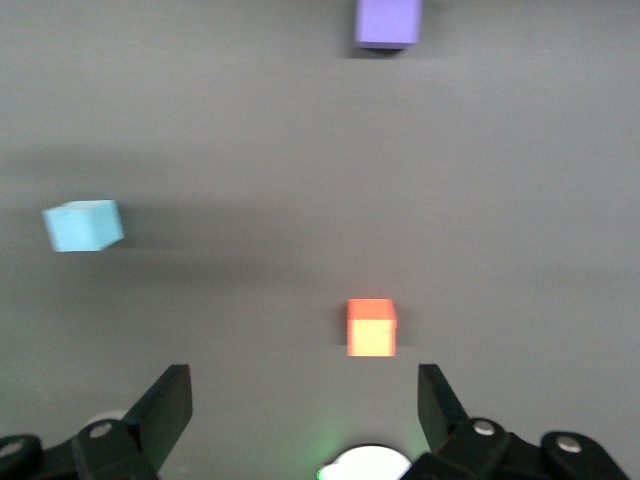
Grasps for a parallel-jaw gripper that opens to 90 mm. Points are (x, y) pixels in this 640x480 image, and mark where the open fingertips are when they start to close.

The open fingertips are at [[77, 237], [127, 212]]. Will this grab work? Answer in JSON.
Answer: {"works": false, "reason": "finger_hits_object"}

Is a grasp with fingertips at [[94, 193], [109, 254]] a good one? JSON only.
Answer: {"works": true}

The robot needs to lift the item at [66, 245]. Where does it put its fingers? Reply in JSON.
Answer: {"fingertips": [[73, 194], [98, 252]]}

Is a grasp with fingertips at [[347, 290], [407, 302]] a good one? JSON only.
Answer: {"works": false, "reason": "misses"}

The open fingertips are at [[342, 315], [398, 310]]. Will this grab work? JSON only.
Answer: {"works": true}

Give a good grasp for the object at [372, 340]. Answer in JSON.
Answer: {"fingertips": [[342, 325], [396, 326]]}

